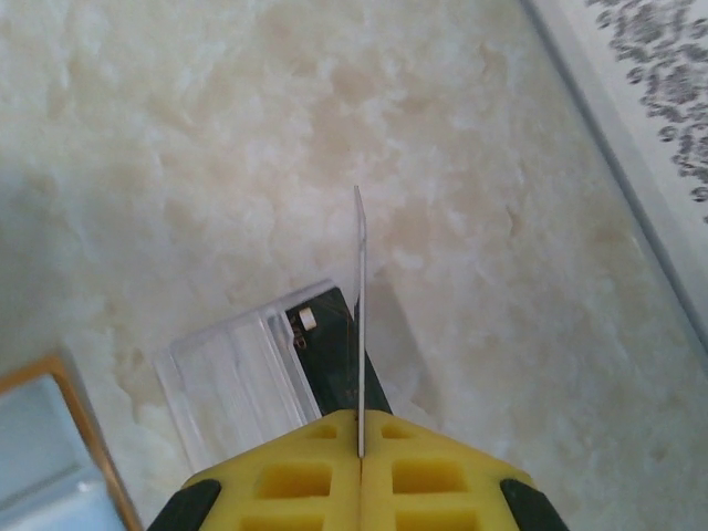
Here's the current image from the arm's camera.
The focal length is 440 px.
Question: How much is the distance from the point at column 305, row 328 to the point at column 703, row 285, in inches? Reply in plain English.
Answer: Measured in 3D, the distance from the point at column 305, row 328 to the point at column 703, row 285 is 14.8 in.

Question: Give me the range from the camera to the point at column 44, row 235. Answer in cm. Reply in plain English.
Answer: Relative to the camera, the point at column 44, row 235 sits at a depth of 28.3 cm.

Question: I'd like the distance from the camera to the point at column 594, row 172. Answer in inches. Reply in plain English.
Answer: The camera sees the point at column 594, row 172 at a depth of 16.0 in.

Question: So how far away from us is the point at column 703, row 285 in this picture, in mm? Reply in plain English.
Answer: The distance from the camera to the point at column 703, row 285 is 396 mm.

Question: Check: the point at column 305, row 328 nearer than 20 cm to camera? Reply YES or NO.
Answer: NO

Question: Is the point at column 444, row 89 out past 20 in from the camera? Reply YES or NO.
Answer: NO

